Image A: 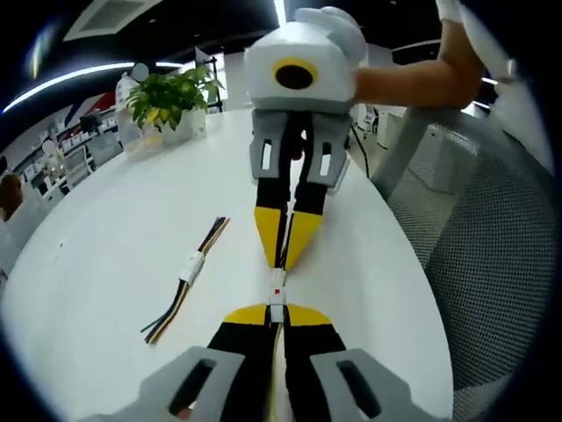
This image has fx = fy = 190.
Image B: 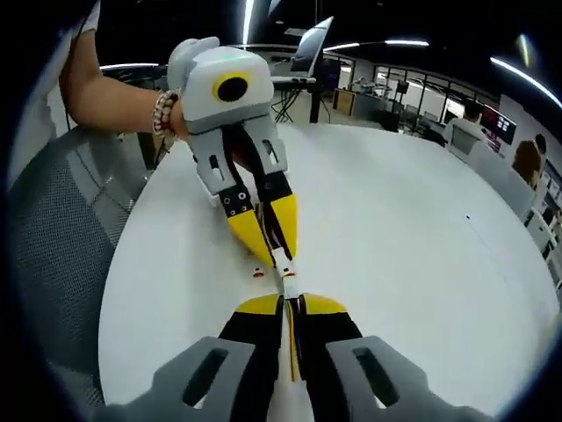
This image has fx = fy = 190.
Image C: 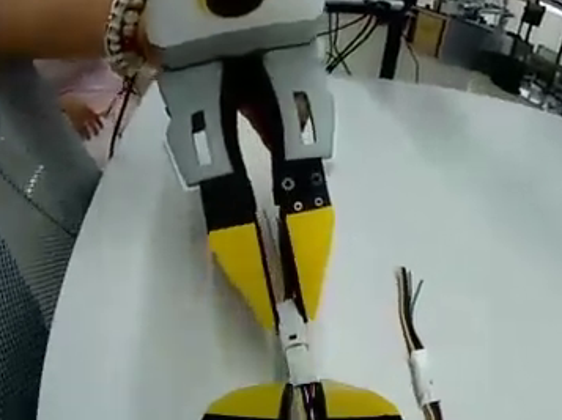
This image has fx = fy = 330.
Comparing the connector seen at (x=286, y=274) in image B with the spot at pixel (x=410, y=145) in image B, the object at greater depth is the spot at pixel (x=410, y=145) in image B.
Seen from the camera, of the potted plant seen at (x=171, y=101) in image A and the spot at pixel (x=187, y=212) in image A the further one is the potted plant seen at (x=171, y=101) in image A.
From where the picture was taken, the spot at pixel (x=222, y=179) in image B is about six inches away.
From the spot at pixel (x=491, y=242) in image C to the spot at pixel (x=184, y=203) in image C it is eleven inches.
